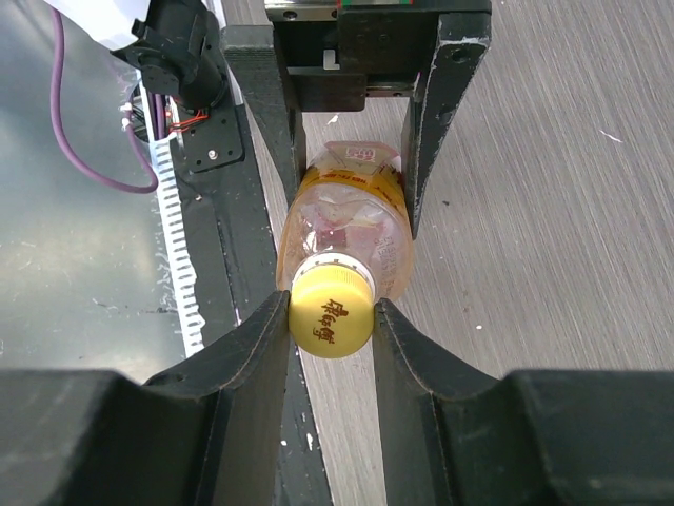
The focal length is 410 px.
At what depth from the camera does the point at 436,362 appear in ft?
0.278

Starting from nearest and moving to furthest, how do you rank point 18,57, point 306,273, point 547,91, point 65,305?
point 306,273 → point 547,91 → point 65,305 → point 18,57

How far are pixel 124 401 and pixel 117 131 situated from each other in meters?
0.563

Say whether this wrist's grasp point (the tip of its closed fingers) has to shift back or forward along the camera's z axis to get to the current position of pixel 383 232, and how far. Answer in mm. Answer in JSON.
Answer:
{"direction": "forward", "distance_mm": 19}

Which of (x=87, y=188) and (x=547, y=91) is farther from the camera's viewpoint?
(x=87, y=188)

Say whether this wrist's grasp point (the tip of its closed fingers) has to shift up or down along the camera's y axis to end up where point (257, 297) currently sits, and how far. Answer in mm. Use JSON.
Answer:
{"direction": "down", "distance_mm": 32}

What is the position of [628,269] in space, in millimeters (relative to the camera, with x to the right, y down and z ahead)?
(287, 17, 405)

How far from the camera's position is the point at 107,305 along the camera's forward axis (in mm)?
485

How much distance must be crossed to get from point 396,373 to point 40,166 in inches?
23.78

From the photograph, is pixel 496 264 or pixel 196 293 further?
pixel 196 293

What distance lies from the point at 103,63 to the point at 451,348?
1.812 ft

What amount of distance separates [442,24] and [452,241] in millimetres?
298

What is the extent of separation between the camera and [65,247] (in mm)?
504

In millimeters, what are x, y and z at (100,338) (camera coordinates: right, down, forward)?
(-280, 102, 481)

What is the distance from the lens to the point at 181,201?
48.5 centimetres

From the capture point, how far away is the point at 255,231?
18.46 inches

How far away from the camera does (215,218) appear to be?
0.476 metres

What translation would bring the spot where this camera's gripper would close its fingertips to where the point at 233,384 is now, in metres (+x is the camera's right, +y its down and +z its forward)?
(-0.015, 0.004, -0.080)

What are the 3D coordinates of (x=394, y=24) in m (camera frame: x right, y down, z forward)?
(0.023, -0.092, 0.166)

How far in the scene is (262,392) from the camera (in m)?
0.093

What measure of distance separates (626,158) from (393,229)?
14.78 inches

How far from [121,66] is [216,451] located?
0.595 meters

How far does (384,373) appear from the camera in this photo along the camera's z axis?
0.361 feet

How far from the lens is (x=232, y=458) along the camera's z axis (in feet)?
0.223

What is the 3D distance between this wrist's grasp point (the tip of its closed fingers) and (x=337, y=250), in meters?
0.020

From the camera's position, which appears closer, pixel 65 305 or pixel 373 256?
pixel 373 256

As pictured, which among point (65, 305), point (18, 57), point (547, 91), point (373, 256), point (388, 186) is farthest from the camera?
point (18, 57)
